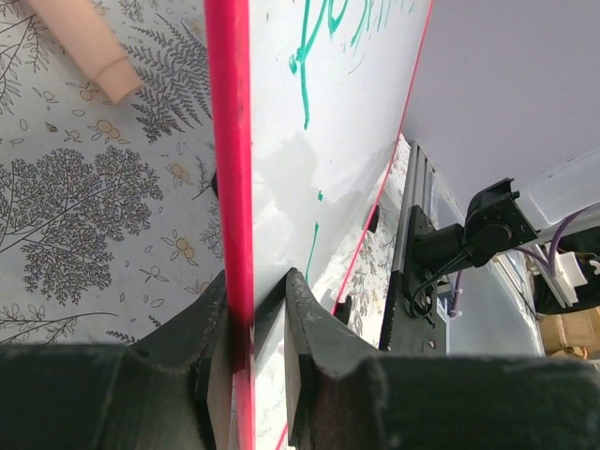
1. Point (270, 179) — depth in cm?
10.4
2. Point (131, 161) — depth in cm?
26.9
3. Point (567, 37) — depth in cm?
67.0
4. Point (576, 38) — depth in cm?
66.8
5. Point (242, 150) — depth in cm?
8.0
6. Point (367, 49) — depth in cm?
18.5
7. Could you estimate how far point (597, 87) is from the camera in cm?
70.1
